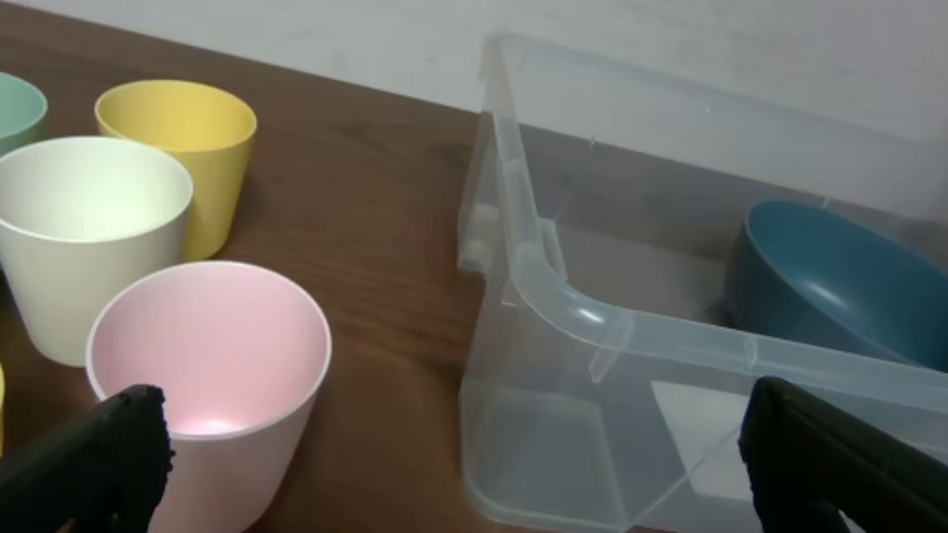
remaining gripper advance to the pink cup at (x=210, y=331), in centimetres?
About 11.9 cm, forward only.
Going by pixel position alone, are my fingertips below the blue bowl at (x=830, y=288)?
Yes.
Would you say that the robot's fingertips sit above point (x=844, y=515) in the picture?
Yes.
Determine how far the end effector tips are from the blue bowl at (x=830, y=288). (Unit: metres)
0.439 m, roughly.
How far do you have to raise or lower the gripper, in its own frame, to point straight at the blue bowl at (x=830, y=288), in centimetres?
Move 17.5 cm down.
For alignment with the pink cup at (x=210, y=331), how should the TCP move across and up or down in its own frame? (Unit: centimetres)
It's 9.2 cm to the left and 7.9 cm down in the gripper's frame.
